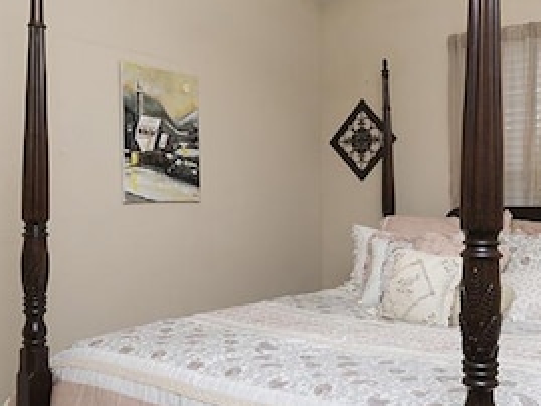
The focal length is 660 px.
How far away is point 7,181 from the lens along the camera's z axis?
2860mm

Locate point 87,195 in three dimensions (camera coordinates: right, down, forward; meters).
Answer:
(-0.78, -0.03, 3.12)

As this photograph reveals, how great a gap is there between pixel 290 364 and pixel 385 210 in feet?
6.77

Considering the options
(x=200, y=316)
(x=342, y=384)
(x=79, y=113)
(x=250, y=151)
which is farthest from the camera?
(x=250, y=151)

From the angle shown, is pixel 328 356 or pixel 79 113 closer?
pixel 328 356

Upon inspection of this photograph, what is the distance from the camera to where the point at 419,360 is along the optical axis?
73.1 inches

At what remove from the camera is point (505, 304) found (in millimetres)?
2475

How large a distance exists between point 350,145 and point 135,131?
141cm

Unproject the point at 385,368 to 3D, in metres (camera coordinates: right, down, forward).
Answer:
(0.31, 0.45, 1.77)

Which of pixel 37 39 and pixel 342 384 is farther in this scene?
pixel 37 39

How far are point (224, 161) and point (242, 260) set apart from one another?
557 millimetres

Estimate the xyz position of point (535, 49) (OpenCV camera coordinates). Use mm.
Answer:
(1371, -800, 3257)

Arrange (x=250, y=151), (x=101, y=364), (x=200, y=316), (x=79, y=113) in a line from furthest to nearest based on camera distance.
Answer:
(x=250, y=151) > (x=79, y=113) > (x=200, y=316) > (x=101, y=364)

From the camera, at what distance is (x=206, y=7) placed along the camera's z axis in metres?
3.61

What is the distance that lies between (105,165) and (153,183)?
0.26m

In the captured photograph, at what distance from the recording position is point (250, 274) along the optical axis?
383 centimetres

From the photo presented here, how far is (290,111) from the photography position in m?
4.10

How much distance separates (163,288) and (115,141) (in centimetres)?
75

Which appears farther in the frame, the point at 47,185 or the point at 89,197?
the point at 89,197

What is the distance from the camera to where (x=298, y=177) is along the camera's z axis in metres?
4.15

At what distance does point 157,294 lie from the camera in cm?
338

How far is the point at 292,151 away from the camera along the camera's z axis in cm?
410

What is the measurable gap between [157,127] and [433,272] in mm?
1567
